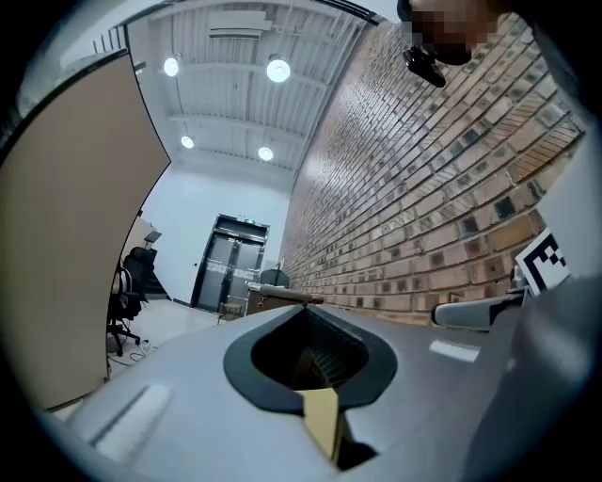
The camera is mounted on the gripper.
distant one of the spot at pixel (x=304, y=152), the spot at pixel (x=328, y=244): The spot at pixel (x=304, y=152).
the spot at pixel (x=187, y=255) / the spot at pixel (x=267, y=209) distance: 2.91 m.
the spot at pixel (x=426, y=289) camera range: 0.33 m.
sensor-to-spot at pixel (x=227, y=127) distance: 3.71 m.
